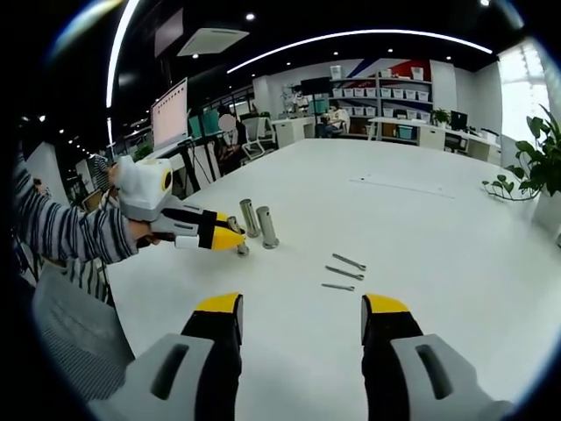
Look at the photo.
The spot at pixel column 253, row 139 has a depth from the camera of 2437 mm.
The distance between the lens and the spot at pixel column 272, row 252 is 277 mm.
From the look of it, the spot at pixel column 347, row 66 is 3889 mm from the camera.
The scene depth at the spot at pixel column 301, row 351 is 145 mm.
From the look of it, the spot at pixel column 414, row 191 is 377 mm from the camera.
The depth of the spot at pixel column 349, row 300 is 188 mm.
